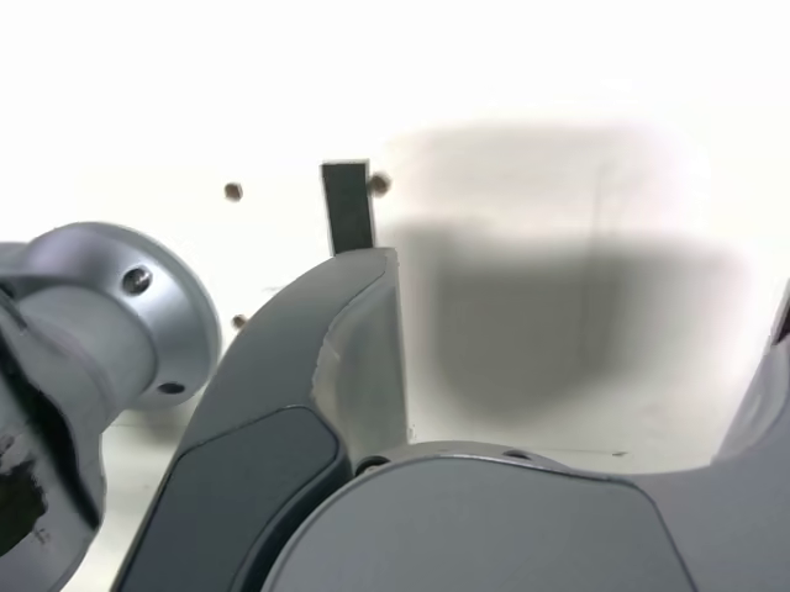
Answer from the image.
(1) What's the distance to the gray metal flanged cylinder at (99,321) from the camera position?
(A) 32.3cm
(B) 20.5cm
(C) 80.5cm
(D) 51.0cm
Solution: (B) 20.5cm
